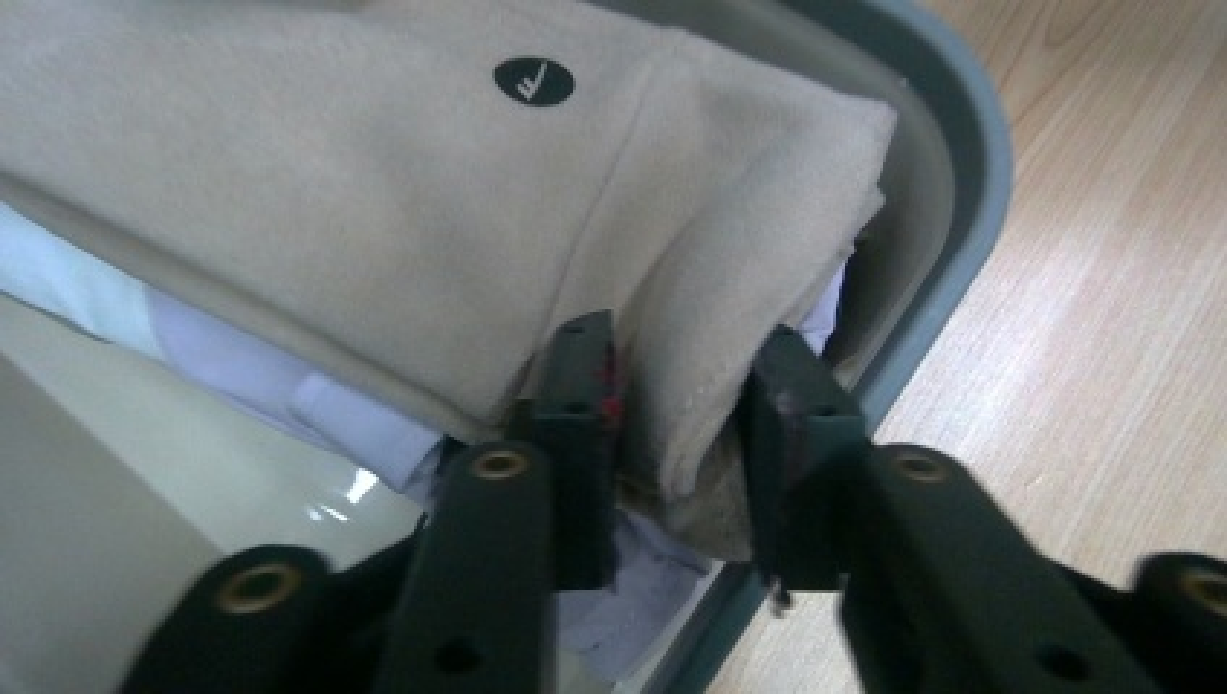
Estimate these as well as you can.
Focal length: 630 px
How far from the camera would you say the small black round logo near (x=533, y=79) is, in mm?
116 mm

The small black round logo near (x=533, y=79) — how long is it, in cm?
1.5 cm

